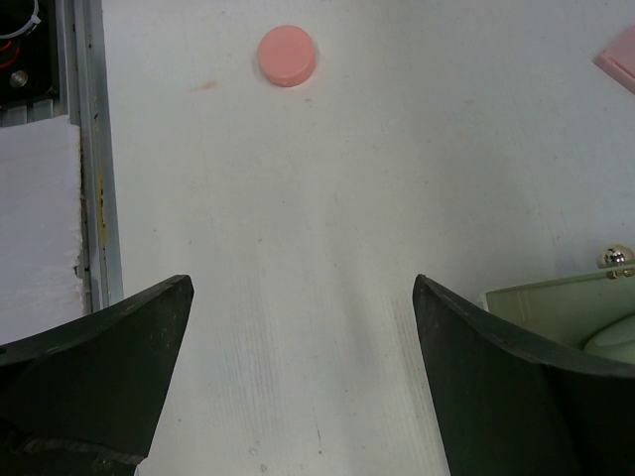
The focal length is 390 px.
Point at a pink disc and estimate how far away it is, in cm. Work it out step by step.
Pixel: (285, 50)
Edges: (277, 27), (296, 84)
Apparent span = √((296 − 277)² + (84 − 27)²) = 60 px
Physical span ≈ 6.0 cm
Distance from the camera = focal length × physical span / apparent span = 390 × 6.0 / 60 = 39.0 cm
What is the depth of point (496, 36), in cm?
37.2
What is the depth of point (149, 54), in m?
0.408
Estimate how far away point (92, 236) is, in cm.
37.5
